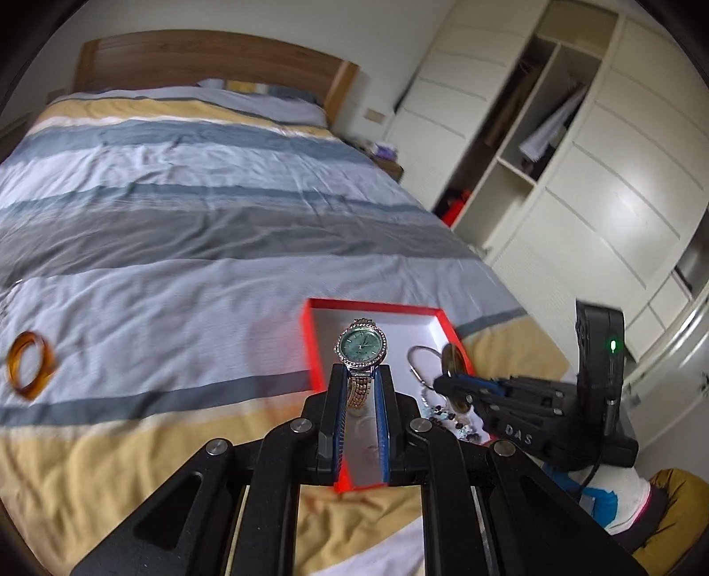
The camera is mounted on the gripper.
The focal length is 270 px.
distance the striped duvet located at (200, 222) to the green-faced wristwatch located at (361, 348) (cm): 40
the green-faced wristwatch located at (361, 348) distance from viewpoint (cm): 11
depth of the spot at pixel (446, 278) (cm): 55
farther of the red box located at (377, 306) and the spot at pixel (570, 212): spot at pixel (570, 212)
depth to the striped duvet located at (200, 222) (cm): 38
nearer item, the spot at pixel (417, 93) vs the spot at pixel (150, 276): spot at pixel (150, 276)
